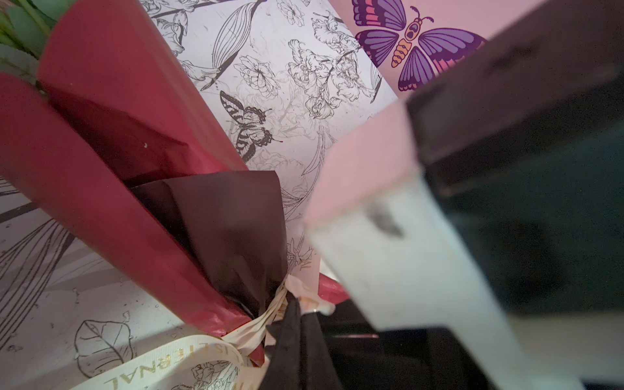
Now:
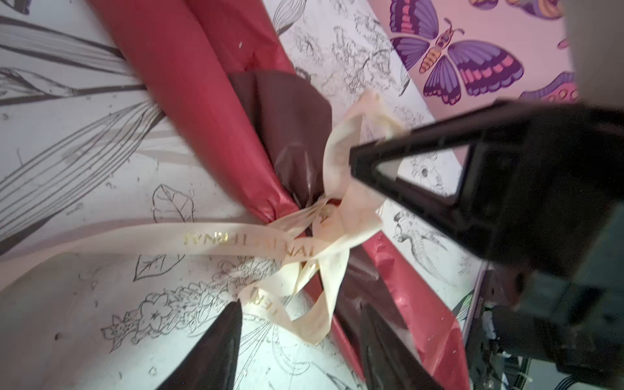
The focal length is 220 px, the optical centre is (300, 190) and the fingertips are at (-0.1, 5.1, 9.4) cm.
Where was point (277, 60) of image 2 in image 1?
[191, 163]
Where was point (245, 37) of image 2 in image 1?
[149, 139]
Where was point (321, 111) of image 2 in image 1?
[264, 190]
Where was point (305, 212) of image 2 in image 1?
[260, 320]
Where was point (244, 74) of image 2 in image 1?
[156, 182]
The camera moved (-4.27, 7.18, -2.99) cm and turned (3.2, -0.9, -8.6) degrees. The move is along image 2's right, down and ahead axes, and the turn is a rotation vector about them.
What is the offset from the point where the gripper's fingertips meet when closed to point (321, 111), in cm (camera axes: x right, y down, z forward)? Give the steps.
Same point in image 1: (264, 190)
Lens distortion: small
Corrected for the turn = (264, 190) rotated by (-3.2, 0.9, 8.6) degrees = (267, 197)
Parallax in y = 197 - 111 = 86 px
Pixels from centre = 197 - 190 = 7 px
Depth = (focal length * move down - pixels from centre * move ahead) / parallax = (220 * 7.18 - 7 * (-2.99)) / 86 = (1579.6 - (-20.93)) / 86 = 1600.53 / 86 = 18.6 cm
Right of the camera ≈ 1.8 cm
Down from the camera ≈ -6.3 cm
Offset = (right, down, depth) - fingertips = (1.8, -6.3, 18.6) - (-0.1, 5.1, 9.4) = (1.9, -11.4, 9.2) cm
Between the fingers? no
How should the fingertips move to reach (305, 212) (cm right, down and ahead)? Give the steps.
Same point in image 1: (260, 320)
Lens distortion: small
Corrected for the turn = (260, 320) rotated by (-3.2, 0.9, 8.6) degrees = (242, 329)
Parallax in y = 329 - 212 = 117 px
Pixels from centre = 329 - 190 = 139 px
Depth = (focal length * move down - pixels from centre * move ahead) / parallax = (220 * 7.18 - 139 * (-2.99)) / 117 = (1579.6 - (-415.61)) / 117 = 1995.21 / 117 = 17.1 cm
Right of the camera ≈ 0.5 cm
Down from the camera ≈ 1.6 cm
Offset = (right, down, depth) - fingertips = (0.5, 1.6, 17.1) - (-0.1, 5.1, 9.4) = (0.6, -3.5, 7.7) cm
Between the fingers? no
